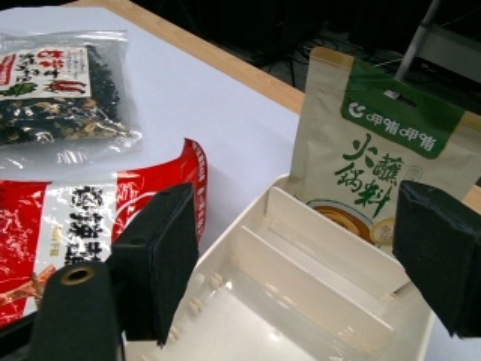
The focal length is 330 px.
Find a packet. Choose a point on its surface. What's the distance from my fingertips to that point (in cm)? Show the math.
Where the fingertips would meet: at (293, 199), depth ≈ 11.2 cm
Packet: at (381, 134), depth ≈ 22.9 cm
Forward = object depth - fingertip depth = 22.9 - 11.2 = 11.7 cm
Right of the fingertips ≈ 7.1 cm
Down from the fingertips ≈ -3.9 cm
Distance = √(forward² + right² + down²) = √(11.7² + 7.1² + (-3.9)²) = 14.2 cm
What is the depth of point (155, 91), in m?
0.432
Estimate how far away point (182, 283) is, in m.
0.081
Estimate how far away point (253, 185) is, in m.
0.351
